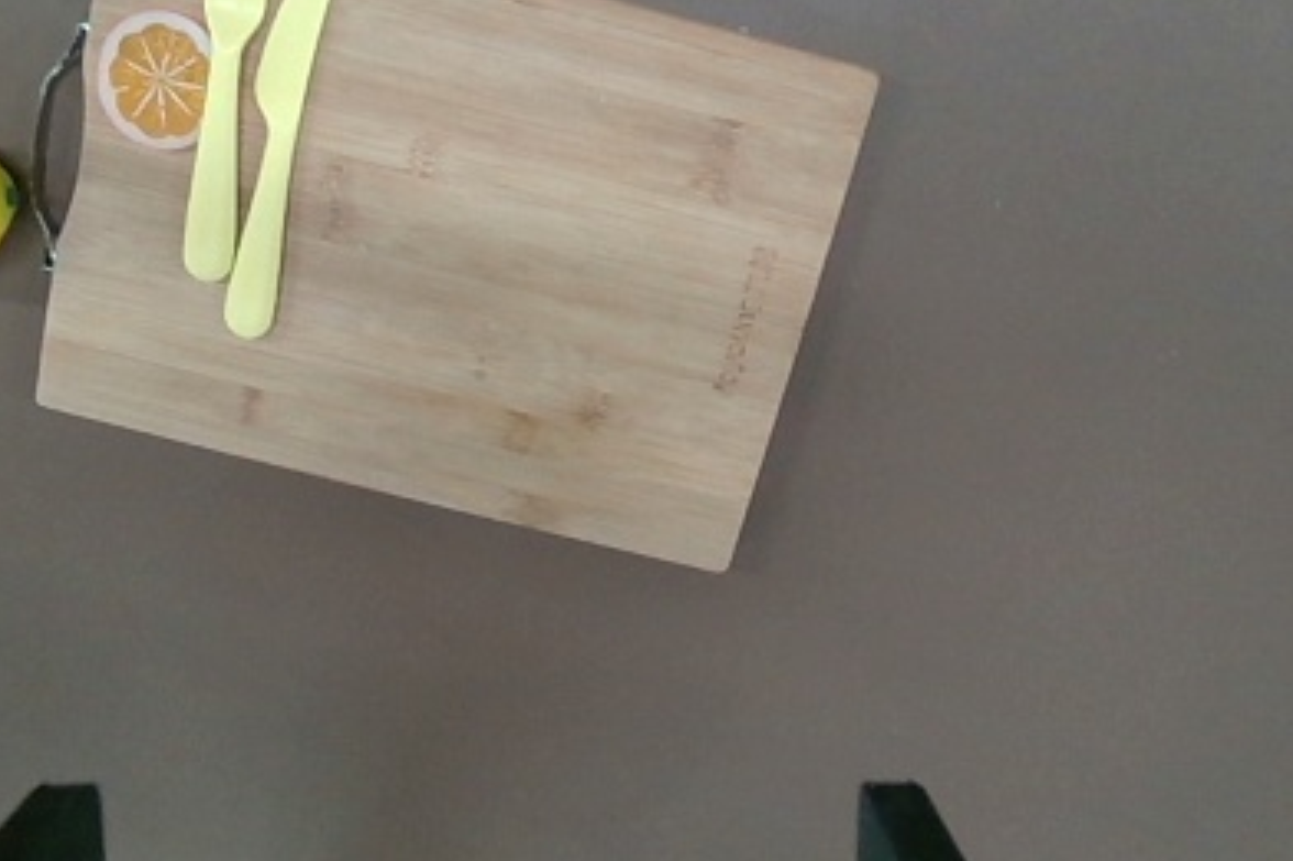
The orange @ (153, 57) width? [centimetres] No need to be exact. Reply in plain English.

From the image, the width of the orange @ (153, 57) is estimated at 5 cm.

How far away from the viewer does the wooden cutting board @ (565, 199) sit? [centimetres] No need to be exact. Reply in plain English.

Looking through the camera, the wooden cutting board @ (565, 199) is about 55 cm away.

